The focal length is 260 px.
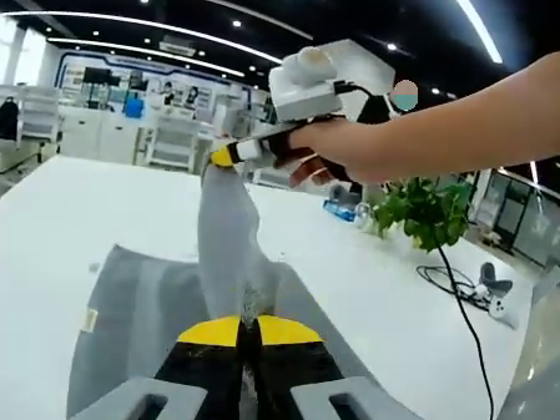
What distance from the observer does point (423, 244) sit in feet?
2.584

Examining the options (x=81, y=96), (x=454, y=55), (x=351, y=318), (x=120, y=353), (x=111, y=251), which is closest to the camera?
(x=120, y=353)

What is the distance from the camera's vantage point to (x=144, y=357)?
237mm

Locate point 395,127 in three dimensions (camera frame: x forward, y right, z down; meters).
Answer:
(0.215, 0.106, -0.072)

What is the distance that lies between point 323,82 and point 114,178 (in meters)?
0.740

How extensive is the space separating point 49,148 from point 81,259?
2.653 meters

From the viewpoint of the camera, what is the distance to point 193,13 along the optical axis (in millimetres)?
3481

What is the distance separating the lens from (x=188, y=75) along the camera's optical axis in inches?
218.44

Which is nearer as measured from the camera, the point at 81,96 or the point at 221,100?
the point at 81,96

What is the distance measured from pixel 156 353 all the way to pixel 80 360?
93 millimetres

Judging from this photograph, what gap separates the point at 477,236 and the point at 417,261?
2.813m

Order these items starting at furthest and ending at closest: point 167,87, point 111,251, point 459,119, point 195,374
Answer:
point 167,87 > point 111,251 > point 459,119 > point 195,374

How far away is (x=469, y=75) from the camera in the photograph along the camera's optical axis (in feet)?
9.186

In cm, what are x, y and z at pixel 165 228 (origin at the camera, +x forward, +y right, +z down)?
(54.8, -25.3, 4.4)

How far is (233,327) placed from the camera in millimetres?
98

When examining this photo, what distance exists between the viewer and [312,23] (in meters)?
3.151

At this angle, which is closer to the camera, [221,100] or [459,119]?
[459,119]

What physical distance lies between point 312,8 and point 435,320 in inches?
145.92

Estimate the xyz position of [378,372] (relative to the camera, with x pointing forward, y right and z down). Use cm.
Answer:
(32.1, 15.1, 24.1)

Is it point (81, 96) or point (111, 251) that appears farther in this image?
point (81, 96)

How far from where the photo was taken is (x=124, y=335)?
251mm

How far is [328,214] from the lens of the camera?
1.107 metres

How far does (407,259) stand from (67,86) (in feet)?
24.065
